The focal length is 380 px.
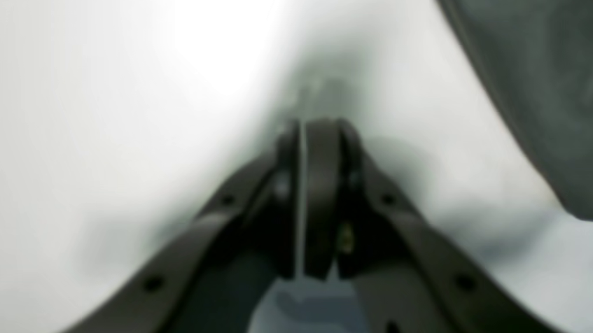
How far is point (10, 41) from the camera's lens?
13.3cm

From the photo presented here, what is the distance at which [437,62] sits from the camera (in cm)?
13.6

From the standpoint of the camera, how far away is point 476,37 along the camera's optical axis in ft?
0.42

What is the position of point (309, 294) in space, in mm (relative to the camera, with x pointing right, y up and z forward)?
(6, -59, 174)

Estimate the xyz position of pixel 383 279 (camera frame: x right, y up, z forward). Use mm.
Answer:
(19, -25, 82)

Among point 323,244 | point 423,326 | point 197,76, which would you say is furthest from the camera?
point 197,76

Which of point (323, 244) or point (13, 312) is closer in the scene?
point (323, 244)

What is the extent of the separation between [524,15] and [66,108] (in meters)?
0.16

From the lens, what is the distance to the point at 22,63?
0.14 m

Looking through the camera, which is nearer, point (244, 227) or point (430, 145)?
point (244, 227)

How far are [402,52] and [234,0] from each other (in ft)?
0.20

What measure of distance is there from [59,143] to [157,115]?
39 mm

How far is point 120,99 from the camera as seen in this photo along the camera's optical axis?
0.459ft

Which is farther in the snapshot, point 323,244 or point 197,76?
point 197,76

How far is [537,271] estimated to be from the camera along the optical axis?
0.561 ft

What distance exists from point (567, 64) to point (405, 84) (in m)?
0.06

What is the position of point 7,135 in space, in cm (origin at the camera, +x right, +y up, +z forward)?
(-10.7, 1.2, 14.5)

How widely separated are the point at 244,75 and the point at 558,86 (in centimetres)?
11.5

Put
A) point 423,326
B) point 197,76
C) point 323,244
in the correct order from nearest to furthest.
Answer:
point 423,326, point 323,244, point 197,76

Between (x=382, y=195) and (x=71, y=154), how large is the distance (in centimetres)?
12.1

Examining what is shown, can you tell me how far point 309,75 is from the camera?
0.450 feet

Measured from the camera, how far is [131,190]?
0.15 metres

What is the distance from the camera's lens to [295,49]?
0.13m
